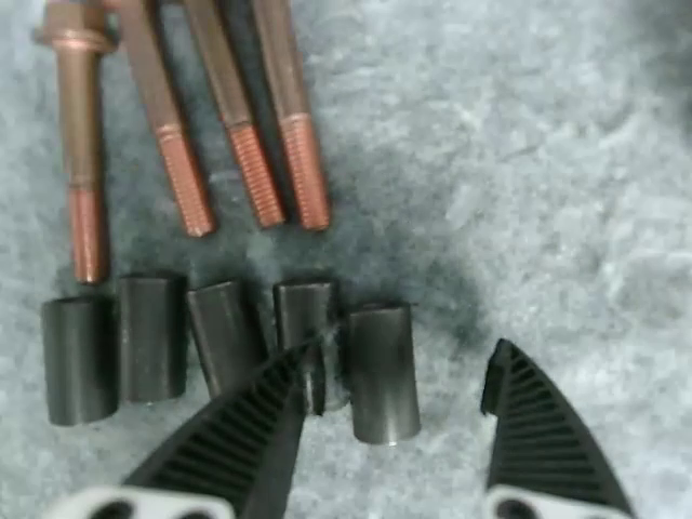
[request] What would the dark metal sleeve at (381,367) measure tip to tip? Round it.
[reply] ~4 cm
[request] How much distance separates the camera from the bolt at (267,27)? Round it.
[reply] ~12 cm
